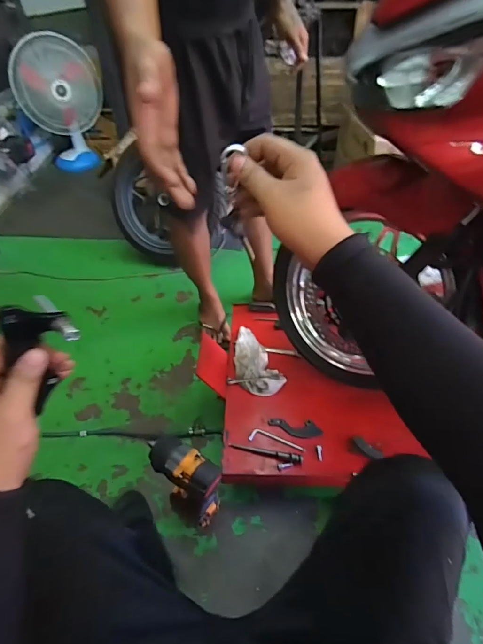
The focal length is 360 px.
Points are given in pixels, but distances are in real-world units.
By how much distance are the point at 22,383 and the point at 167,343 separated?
3.303ft

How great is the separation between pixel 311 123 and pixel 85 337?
159.1cm

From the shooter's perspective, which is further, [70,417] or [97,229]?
[97,229]

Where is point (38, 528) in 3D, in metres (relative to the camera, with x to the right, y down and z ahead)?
(-0.214, 0.220, 0.367)

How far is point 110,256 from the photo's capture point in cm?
171.9

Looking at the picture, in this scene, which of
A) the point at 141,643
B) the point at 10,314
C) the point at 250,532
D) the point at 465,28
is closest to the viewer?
the point at 10,314

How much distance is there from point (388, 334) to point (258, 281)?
44.11 inches

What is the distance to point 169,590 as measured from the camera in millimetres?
444

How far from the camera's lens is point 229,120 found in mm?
860

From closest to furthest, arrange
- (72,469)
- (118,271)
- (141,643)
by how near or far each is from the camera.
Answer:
(141,643), (72,469), (118,271)

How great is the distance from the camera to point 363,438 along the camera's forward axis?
2.777ft

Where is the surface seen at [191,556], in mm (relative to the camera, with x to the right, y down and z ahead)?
(-122, 572, 828)

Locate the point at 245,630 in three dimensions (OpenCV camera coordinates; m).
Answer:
(0.006, 0.417, 0.447)

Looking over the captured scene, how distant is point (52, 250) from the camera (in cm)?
177.9

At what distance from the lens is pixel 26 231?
189.3 centimetres

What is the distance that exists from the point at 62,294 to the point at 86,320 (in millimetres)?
215

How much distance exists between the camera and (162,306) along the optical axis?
147.3 cm

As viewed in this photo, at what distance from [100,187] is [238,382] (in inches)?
60.31

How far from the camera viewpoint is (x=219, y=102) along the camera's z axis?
32.74 inches

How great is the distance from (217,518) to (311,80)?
196.3 cm

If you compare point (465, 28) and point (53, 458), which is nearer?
point (465, 28)

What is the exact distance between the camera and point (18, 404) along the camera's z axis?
0.296 meters

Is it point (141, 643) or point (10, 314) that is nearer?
point (10, 314)
